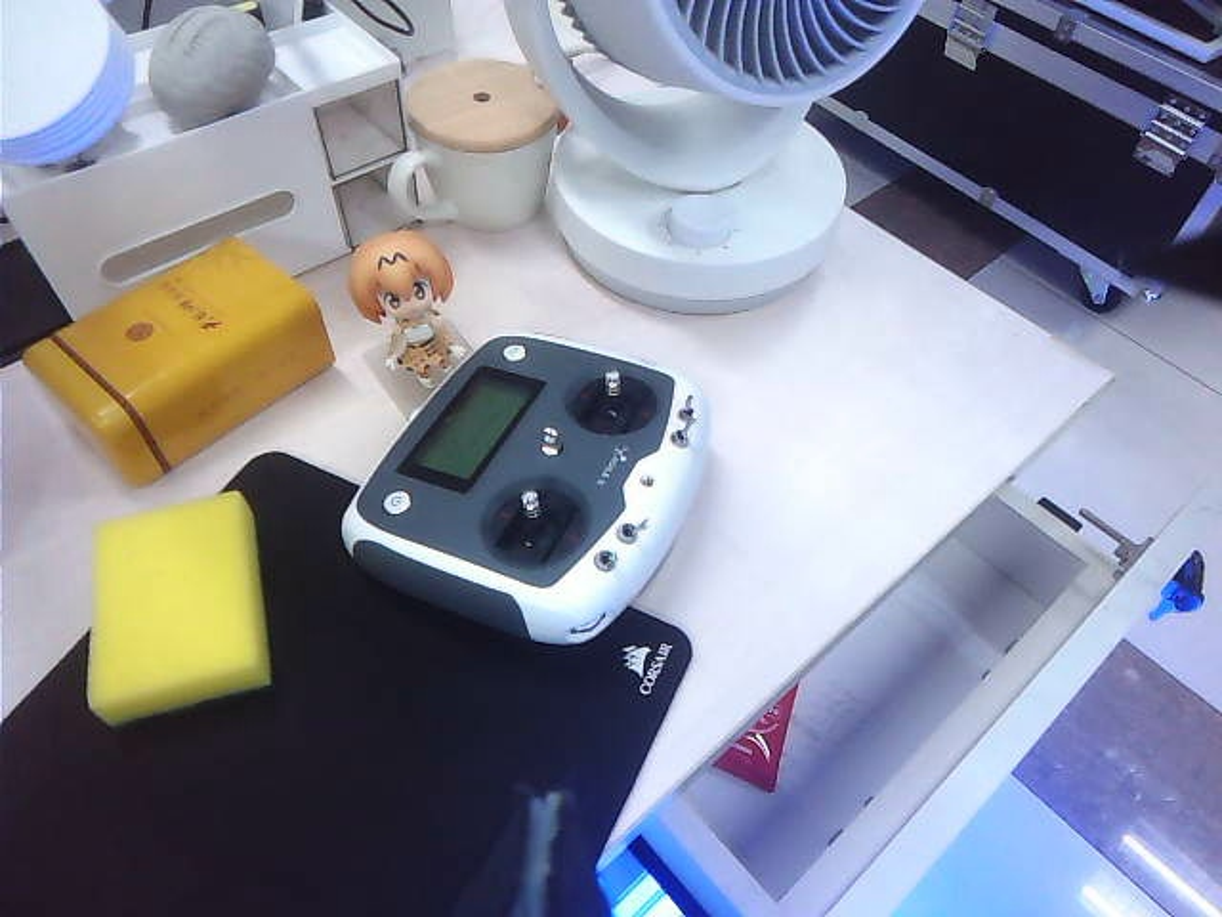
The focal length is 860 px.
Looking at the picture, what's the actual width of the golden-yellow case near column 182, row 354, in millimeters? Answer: 94 millimeters
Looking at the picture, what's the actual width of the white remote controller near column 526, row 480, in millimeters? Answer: 157 millimeters
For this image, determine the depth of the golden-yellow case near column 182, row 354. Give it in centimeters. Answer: 46.5 centimeters
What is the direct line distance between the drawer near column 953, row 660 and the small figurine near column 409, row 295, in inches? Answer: 17.7 inches
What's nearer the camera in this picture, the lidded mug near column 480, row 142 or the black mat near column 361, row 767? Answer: The black mat
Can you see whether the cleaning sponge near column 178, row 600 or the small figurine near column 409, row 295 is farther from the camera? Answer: The small figurine
